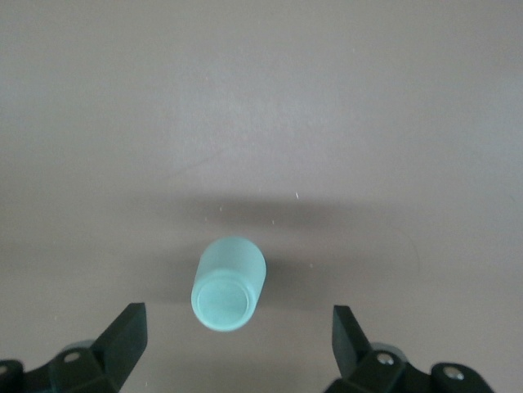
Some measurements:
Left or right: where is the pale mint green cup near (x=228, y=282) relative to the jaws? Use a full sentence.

The side of the gripper that the pale mint green cup near (x=228, y=282) is on is the left.

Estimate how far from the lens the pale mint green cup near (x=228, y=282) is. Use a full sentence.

In this image, the depth of the pale mint green cup near (x=228, y=282) is roughly 265 mm.

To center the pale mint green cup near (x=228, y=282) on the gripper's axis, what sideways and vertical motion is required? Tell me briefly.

Shift 18 mm left and 23 mm down.

